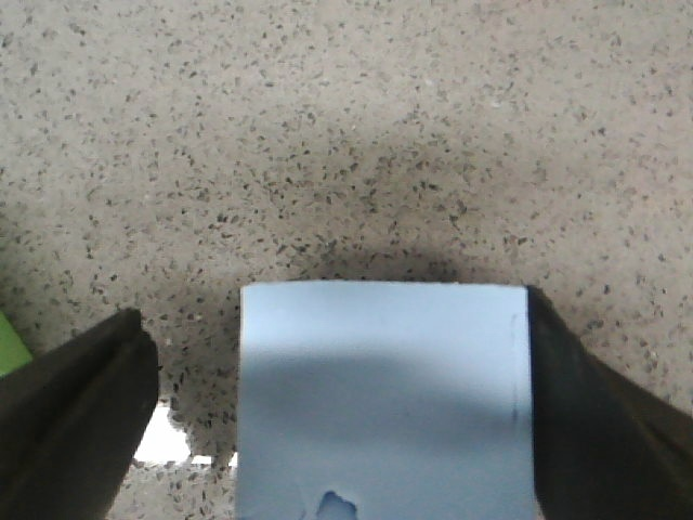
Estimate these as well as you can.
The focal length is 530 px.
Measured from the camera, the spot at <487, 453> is 10 centimetres away.
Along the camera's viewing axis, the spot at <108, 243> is 17 centimetres out.
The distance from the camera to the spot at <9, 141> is 17 centimetres.
